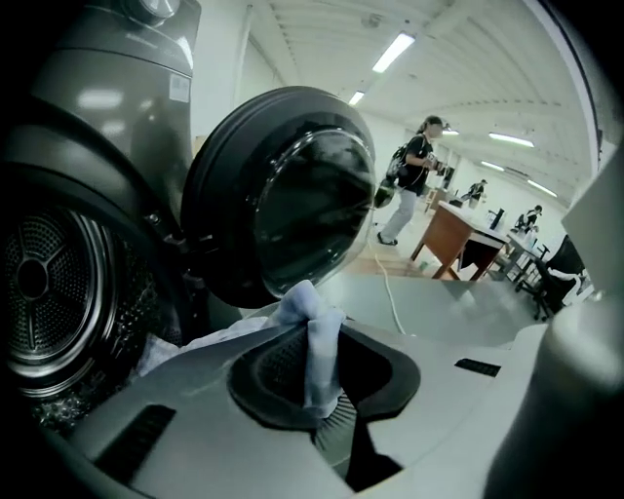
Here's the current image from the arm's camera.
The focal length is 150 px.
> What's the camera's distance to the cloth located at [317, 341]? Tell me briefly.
Maybe 8.5 cm.
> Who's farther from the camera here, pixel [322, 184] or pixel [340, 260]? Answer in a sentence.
Pixel [340, 260] is farther.
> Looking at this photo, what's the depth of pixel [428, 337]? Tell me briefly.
Looks like 53.5 cm.
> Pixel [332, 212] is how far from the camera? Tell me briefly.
28.0 cm.
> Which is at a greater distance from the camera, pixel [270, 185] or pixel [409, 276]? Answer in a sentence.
That would be pixel [409, 276].
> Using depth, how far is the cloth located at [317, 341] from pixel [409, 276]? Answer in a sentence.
I get 118.9 cm.
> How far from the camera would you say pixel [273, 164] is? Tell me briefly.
Roughly 14.9 cm.
